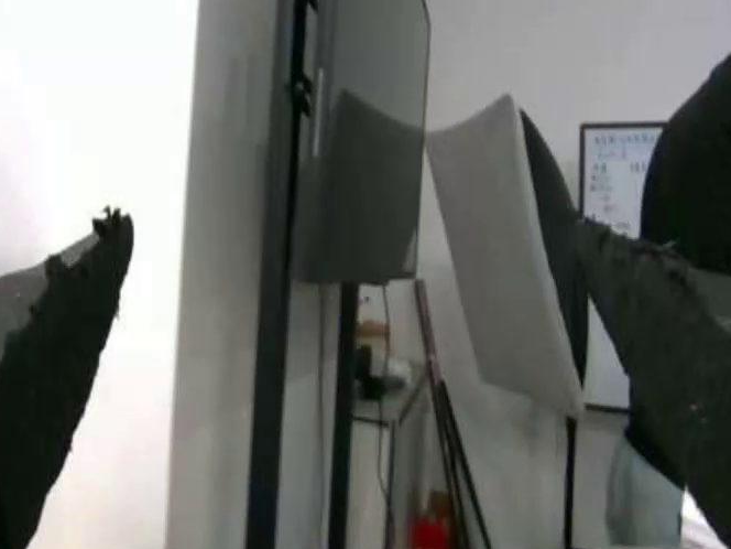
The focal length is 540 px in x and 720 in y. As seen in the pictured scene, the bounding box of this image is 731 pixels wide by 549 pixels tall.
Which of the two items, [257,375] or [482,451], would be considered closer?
[257,375]

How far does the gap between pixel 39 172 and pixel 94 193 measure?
0.381 ft

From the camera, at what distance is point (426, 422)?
2679 millimetres

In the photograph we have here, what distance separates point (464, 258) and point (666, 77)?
1450 millimetres

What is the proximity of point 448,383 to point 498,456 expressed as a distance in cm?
35.5

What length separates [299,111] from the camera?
81.7 cm

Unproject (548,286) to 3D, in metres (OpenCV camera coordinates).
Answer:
(0.512, 0.023, 1.563)

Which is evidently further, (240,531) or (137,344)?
(240,531)

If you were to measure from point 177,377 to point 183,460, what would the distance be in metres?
0.10

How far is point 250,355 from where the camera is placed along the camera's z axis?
36.66 inches

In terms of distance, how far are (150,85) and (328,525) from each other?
2.836ft

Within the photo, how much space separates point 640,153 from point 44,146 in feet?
7.74

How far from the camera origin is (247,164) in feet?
2.89

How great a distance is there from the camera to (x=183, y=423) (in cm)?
76.0

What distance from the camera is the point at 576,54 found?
2.73 m

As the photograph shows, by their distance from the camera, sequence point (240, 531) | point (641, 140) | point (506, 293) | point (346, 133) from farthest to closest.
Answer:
point (641, 140), point (506, 293), point (240, 531), point (346, 133)

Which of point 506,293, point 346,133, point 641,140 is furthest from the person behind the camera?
point 641,140

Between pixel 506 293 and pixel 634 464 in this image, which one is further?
pixel 506 293

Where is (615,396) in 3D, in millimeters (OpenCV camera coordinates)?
(1068, 389, 2422)

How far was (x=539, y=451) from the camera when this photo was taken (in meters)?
2.73

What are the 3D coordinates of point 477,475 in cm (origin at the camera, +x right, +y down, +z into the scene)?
(55.3, 75.6, 278.9)

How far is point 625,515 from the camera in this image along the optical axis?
3.433 feet

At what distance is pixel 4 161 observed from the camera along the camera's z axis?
820 mm
